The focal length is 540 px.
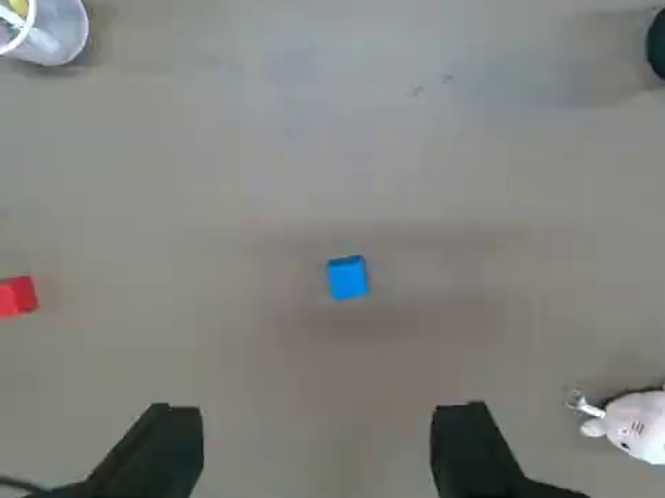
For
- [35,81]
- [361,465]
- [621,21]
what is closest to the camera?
[621,21]

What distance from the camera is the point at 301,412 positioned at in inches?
24.35

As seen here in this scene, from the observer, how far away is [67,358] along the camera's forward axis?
623mm

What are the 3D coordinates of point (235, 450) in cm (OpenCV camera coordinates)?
(-11.3, 23.6, 63.4)

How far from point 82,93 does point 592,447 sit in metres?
0.682

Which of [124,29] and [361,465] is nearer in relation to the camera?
[124,29]

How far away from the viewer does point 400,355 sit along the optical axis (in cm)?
59.7

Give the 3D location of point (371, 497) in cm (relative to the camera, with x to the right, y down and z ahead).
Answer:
(4.7, 29.6, 63.7)

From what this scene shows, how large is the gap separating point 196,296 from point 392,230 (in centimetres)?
22.6

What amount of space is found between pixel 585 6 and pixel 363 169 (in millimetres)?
270

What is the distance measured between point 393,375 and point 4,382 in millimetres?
449

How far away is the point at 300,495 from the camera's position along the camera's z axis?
64.3cm

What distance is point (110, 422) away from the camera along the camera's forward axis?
637mm

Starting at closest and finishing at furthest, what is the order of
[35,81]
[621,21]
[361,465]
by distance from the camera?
[621,21]
[35,81]
[361,465]

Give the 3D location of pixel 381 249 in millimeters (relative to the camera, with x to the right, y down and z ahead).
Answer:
(52, 0, 573)

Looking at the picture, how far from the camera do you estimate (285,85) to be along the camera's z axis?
0.544 meters

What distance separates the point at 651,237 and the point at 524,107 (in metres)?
0.197

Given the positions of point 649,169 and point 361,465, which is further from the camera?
point 361,465

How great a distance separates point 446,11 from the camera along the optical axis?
0.520 m

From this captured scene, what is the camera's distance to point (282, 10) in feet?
1.738

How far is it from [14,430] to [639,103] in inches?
30.89

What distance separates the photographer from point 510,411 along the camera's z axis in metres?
0.604

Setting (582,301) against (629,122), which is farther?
(582,301)
